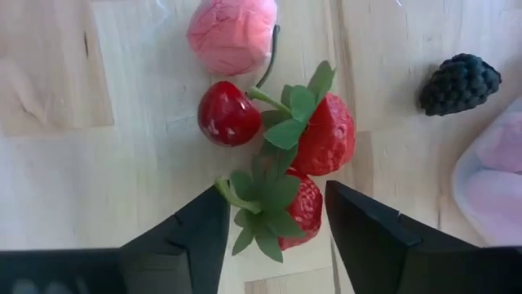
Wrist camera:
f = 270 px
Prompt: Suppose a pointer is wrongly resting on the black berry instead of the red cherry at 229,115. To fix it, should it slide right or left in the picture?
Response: left

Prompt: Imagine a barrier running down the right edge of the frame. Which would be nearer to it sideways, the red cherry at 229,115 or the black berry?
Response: the black berry

